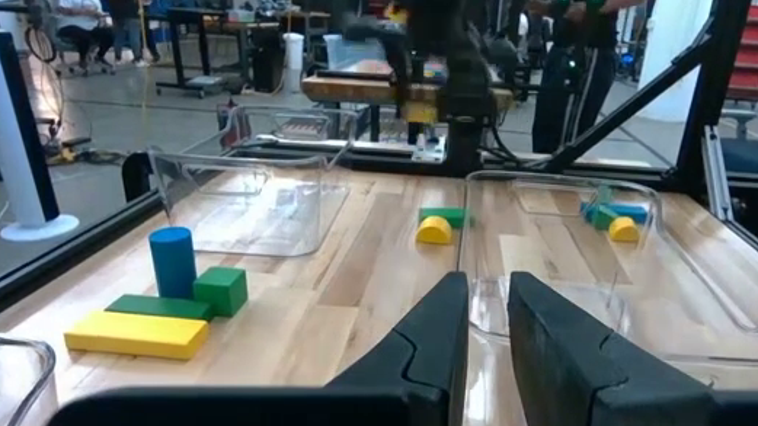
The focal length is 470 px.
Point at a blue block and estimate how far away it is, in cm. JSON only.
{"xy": [170, 239], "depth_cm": 36.7}
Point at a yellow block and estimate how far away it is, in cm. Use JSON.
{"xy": [124, 333], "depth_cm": 32.9}
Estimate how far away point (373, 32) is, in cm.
46.7
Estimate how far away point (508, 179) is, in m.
0.749
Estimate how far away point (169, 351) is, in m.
0.327
